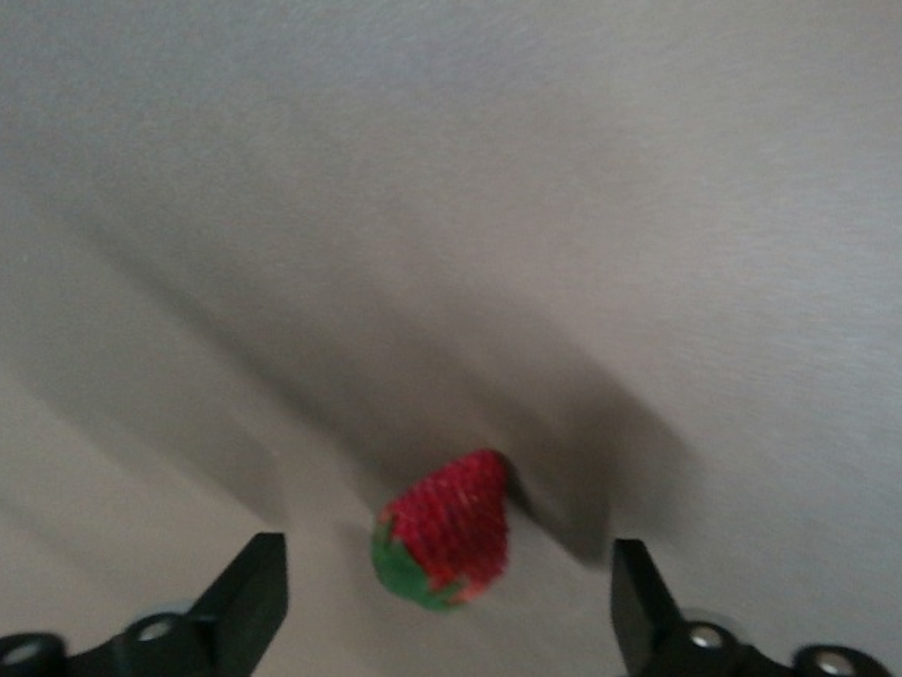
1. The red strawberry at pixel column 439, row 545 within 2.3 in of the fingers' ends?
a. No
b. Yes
b.
